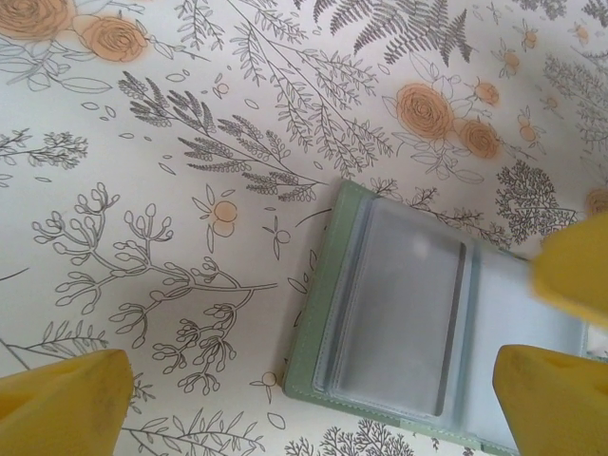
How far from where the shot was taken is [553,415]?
0.073 m

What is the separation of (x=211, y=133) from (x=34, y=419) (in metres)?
0.144

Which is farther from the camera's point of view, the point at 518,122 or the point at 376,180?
the point at 518,122

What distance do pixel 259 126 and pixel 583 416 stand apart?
0.558 ft

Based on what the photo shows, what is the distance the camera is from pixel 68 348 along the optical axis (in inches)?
5.53

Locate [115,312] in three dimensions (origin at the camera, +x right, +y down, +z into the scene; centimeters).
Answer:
(-7.8, 3.4, 14.9)

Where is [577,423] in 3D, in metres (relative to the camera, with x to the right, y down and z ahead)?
(0.049, 0.035, 0.067)

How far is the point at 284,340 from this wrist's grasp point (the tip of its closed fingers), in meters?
0.074

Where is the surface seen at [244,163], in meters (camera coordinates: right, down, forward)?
(-0.031, -0.032, 0.183)

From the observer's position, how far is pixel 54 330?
141 millimetres

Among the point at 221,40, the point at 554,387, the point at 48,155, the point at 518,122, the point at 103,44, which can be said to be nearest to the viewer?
the point at 554,387

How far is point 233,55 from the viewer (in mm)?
200

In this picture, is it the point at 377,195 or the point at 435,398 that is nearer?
the point at 435,398

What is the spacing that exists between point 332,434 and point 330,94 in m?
0.173

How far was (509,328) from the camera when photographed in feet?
0.623

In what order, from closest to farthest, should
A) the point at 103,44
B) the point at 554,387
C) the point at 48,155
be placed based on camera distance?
the point at 554,387
the point at 48,155
the point at 103,44

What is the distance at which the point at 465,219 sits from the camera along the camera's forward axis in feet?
0.697

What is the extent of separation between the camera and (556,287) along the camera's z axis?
9.1 centimetres

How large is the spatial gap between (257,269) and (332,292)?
0.037 metres

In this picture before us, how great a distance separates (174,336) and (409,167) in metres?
0.151

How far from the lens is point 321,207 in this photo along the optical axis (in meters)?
0.188

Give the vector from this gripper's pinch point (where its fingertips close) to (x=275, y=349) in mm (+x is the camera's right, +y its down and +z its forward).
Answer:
(-16, 19, 69)

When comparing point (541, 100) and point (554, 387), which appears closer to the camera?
point (554, 387)

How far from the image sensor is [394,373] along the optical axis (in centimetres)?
16.4

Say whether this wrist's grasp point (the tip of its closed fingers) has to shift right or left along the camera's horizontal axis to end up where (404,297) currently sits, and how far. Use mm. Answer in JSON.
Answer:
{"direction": "right", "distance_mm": 44}

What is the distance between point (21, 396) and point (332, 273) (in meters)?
0.127

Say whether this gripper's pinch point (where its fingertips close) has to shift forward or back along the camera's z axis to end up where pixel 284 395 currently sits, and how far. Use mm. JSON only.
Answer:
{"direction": "forward", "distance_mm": 64}
